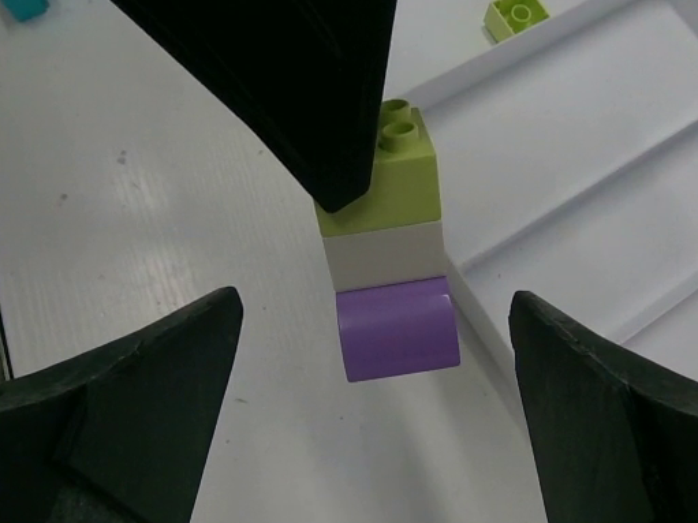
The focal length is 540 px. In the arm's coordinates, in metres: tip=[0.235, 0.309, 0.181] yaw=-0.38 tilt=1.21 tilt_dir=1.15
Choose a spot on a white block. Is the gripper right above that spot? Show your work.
White block: at (384, 254)
Going straight down, the gripper lands at: (372, 301)
Offset right in the image ≈ 0.003 m
Offset up in the image ≈ 0.010 m
Image right, in the arm's axes = (cos(yaw), sin(yaw)) = (cos(-0.38), sin(-0.38)) = (0.929, -0.371)
Image up, in the arm's axes = (-sin(yaw), cos(yaw)) = (0.371, 0.929)
Move = offset right * image right + offset up * image up = 0.003 * (0.929, -0.371) + 0.010 * (0.371, 0.929) = (0.006, 0.008) m
Target = tip + move = (0.235, 0.309) + (0.006, 0.008) = (0.241, 0.317) m
Distance to move = sqrt(0.006^2 + 0.008^2) = 0.010 m
Lined up (within 0.02 m)? 0.010 < 0.02, so yes
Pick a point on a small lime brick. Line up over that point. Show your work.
Small lime brick: at (518, 14)
Going straight down, the gripper lands at: (372, 301)
Offset right in the image ≈ 0.101 m
Offset up in the image ≈ 0.227 m
Image right, in the arm's axes = (cos(yaw), sin(yaw)) = (cos(-0.38), sin(-0.38)) = (0.929, -0.371)
Image up, in the arm's axes = (-sin(yaw), cos(yaw)) = (0.371, 0.929)
Move = offset right * image right + offset up * image up = 0.101 * (0.929, -0.371) + 0.227 * (0.371, 0.929) = (0.178, 0.173) m
Target = tip + move = (0.235, 0.309) + (0.178, 0.173) = (0.413, 0.482) m
Distance to move = sqrt(0.178^2 + 0.173^2) = 0.248 m
Lined up to begin with (within 0.02 m)? 0.248 >= 0.02, so no
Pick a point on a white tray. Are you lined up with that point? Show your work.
White tray: at (654, 88)
Going straight down, the gripper lands at: (372, 301)
Offset right in the image ≈ 0.200 m
Offset up in the image ≈ 0.185 m
Image right, in the arm's axes = (cos(yaw), sin(yaw)) = (cos(-0.38), sin(-0.38)) = (0.929, -0.371)
Image up, in the arm's axes = (-sin(yaw), cos(yaw)) = (0.371, 0.929)
Move = offset right * image right + offset up * image up = 0.200 * (0.929, -0.371) + 0.185 * (0.371, 0.929) = (0.254, 0.098) m
Target = tip + move = (0.235, 0.309) + (0.254, 0.098) = (0.489, 0.407) m
Distance to move = sqrt(0.254^2 + 0.098^2) = 0.272 m
Lined up (within 0.02 m)? 0.272 >= 0.02, so no
